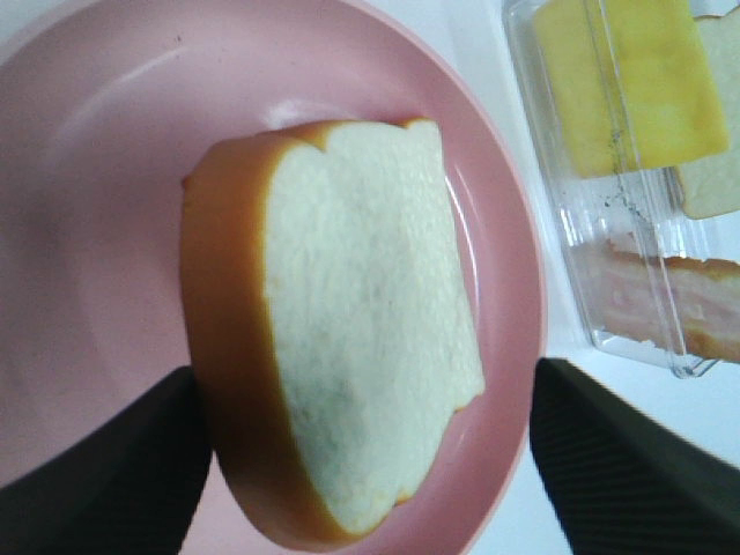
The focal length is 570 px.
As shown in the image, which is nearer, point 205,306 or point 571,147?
point 205,306

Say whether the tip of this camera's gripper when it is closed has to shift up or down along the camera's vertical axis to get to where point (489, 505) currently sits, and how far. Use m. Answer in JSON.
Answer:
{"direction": "down", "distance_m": 0.062}

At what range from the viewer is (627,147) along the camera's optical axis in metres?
0.23

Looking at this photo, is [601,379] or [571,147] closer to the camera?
[571,147]

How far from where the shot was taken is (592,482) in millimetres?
94

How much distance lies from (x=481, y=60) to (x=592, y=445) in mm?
206

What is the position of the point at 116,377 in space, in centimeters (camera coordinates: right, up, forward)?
(-7.5, -3.7, 17.1)

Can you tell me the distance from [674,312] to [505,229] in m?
0.08

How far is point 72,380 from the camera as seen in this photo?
0.17 meters

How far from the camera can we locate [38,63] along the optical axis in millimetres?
147

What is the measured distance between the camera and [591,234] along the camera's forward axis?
269 millimetres

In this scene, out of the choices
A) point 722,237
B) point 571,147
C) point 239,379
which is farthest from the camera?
point 722,237

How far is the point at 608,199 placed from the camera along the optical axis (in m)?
0.25

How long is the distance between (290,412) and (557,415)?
0.05m

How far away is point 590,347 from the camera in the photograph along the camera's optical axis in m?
0.30

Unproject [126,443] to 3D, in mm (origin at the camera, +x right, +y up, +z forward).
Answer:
(-36, -29, 86)

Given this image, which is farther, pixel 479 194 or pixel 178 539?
pixel 479 194

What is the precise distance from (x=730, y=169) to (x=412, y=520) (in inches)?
9.63

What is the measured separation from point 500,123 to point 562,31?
45 mm

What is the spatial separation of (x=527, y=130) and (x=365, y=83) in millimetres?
103

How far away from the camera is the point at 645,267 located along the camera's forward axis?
246 mm

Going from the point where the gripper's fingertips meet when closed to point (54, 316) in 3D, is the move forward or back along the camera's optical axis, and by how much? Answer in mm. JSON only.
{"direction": "forward", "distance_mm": 42}

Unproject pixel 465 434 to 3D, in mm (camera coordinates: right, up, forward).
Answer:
(39, -73, 230)

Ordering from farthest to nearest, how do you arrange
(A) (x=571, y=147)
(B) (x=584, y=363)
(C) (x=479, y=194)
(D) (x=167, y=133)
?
(B) (x=584, y=363), (A) (x=571, y=147), (C) (x=479, y=194), (D) (x=167, y=133)

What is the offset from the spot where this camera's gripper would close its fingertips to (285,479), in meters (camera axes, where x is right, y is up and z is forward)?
(-0.014, -0.008, -0.021)

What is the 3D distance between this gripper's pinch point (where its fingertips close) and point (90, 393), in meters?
0.09

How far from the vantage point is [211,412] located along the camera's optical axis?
3.97 inches
